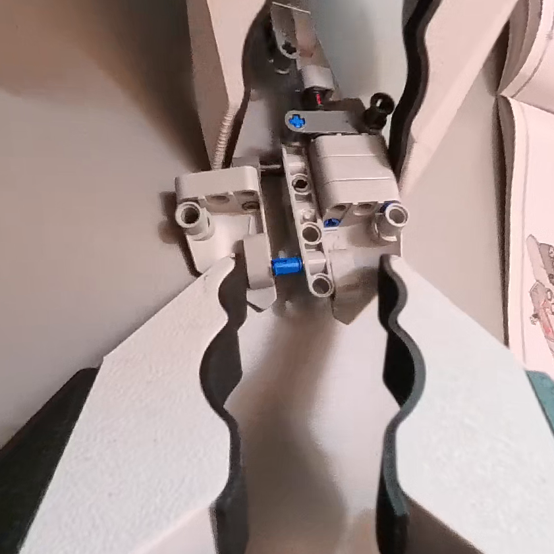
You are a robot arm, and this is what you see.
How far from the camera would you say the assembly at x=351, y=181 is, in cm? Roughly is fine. about 15 cm
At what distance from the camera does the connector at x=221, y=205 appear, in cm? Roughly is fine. about 15 cm
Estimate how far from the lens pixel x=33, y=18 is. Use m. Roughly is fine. about 0.16 m
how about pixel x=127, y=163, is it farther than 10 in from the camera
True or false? false
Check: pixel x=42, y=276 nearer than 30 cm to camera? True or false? true
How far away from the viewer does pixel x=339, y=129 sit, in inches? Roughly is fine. about 6 in
